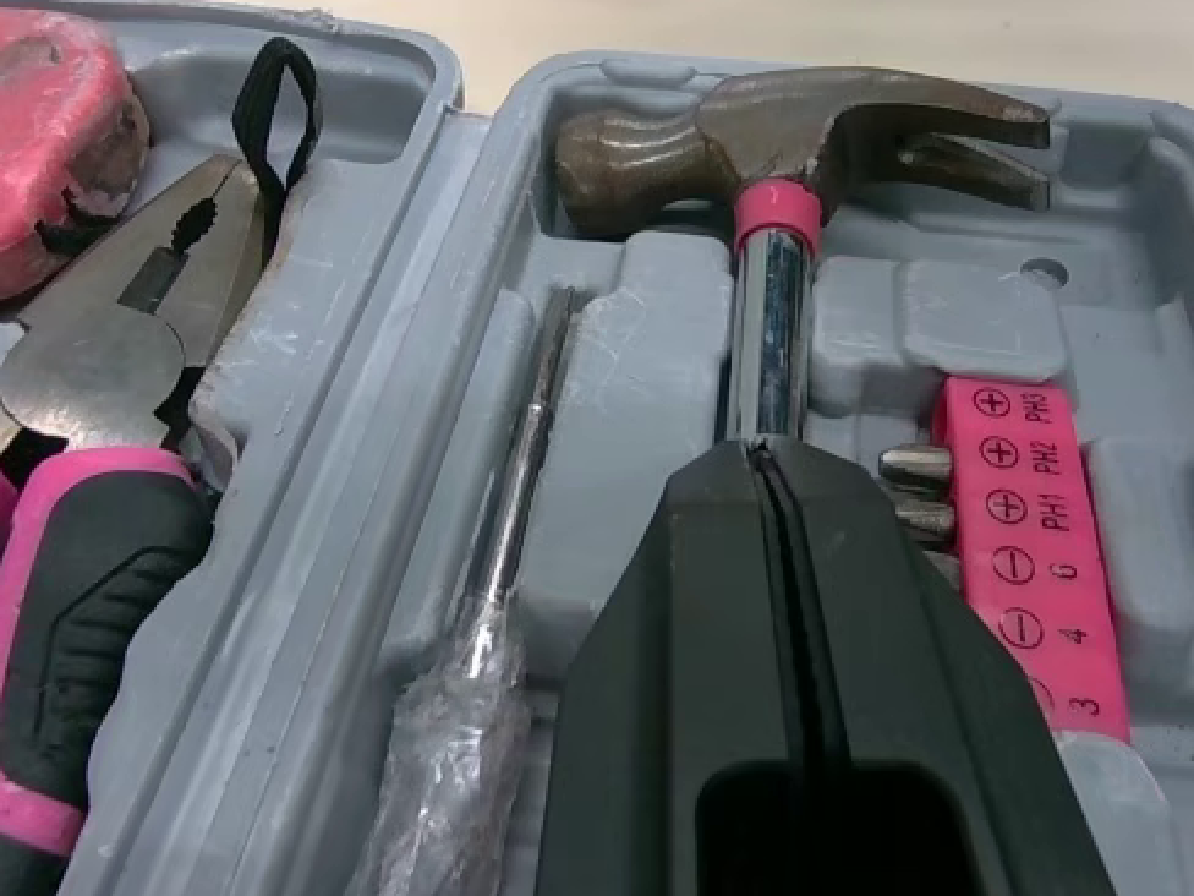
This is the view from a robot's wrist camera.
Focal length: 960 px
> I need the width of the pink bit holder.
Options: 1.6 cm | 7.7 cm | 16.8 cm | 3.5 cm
1.6 cm
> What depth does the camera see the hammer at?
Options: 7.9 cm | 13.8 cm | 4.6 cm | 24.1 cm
13.8 cm
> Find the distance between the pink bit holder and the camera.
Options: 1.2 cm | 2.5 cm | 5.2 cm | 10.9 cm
10.9 cm
